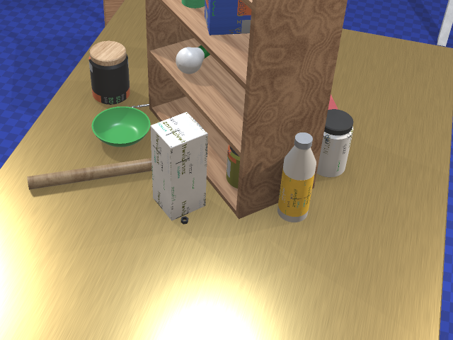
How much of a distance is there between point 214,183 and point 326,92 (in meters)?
0.29

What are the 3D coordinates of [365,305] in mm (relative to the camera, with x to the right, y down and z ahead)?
(230, 224, 1199)

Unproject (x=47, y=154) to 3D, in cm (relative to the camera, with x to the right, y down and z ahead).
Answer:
(-35.4, -3.2, 143.5)

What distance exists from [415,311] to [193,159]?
448 mm

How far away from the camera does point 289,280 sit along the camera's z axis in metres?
1.23

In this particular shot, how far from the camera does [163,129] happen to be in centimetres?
122.9

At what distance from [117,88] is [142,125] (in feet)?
0.35

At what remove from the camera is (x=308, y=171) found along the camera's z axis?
1.25m

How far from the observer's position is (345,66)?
1.70 metres

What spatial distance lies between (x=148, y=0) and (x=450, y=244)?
63.41 inches

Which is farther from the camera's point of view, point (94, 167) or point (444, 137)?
point (444, 137)

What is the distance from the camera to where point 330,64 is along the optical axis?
1195mm

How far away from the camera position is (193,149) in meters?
1.23

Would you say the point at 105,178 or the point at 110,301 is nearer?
the point at 110,301

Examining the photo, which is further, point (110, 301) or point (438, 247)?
point (438, 247)

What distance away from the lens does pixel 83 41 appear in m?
3.37

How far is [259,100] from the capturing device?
3.791ft
